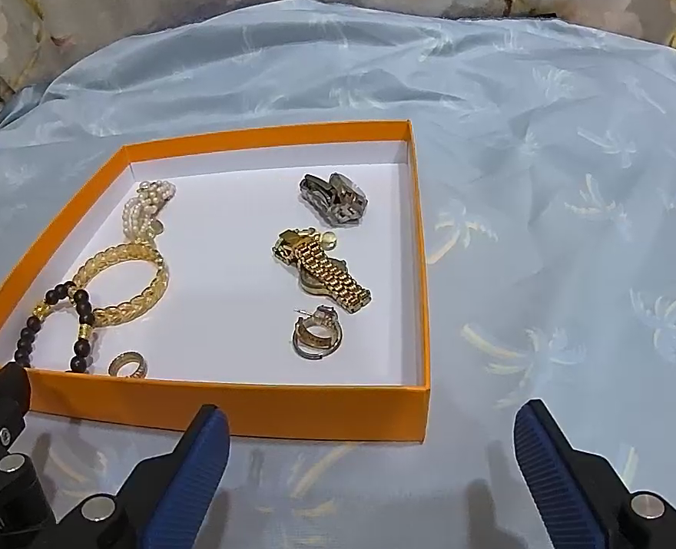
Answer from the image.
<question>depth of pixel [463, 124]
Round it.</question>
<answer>About 34 cm.</answer>
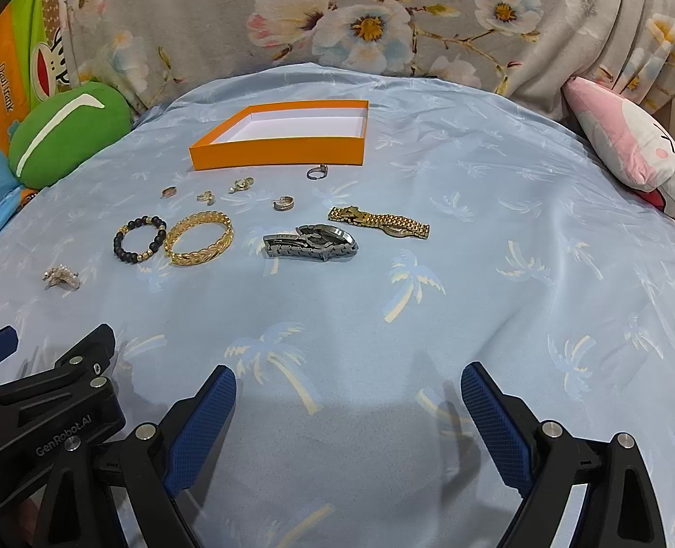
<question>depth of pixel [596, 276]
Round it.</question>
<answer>About 18 cm.</answer>
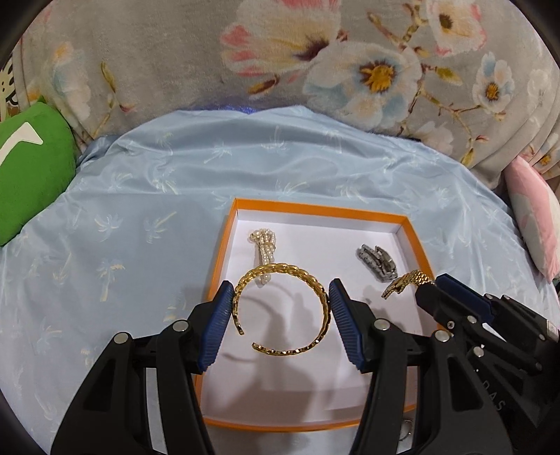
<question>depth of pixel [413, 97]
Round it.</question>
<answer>About 30 cm.</answer>
